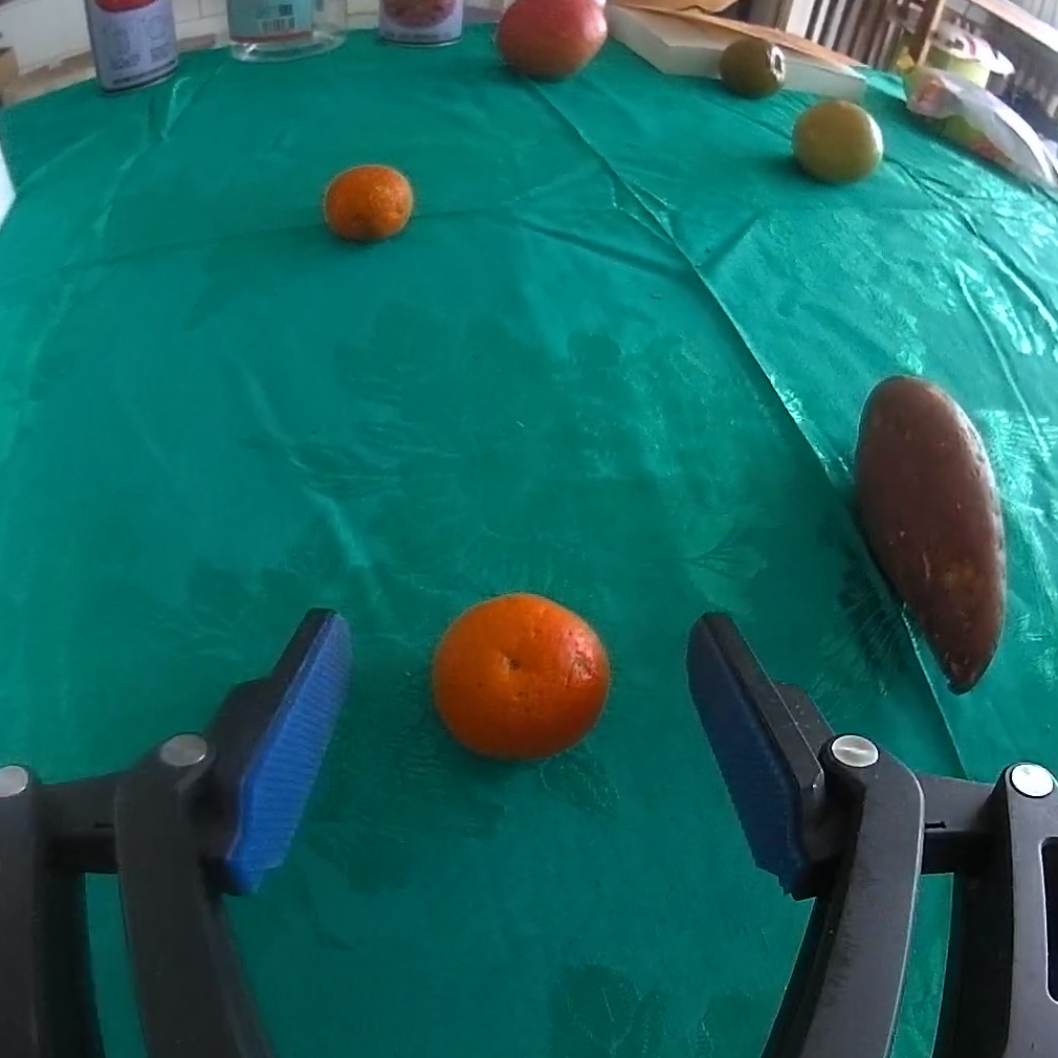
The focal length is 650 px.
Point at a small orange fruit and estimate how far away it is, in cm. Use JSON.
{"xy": [522, 676], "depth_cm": 10.7}
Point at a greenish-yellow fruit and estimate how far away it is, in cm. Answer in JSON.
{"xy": [836, 136], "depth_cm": 28.6}
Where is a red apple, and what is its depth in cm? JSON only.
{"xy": [551, 32], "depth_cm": 32.2}
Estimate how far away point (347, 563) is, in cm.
14.8
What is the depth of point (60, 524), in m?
0.143
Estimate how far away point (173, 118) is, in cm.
30.2
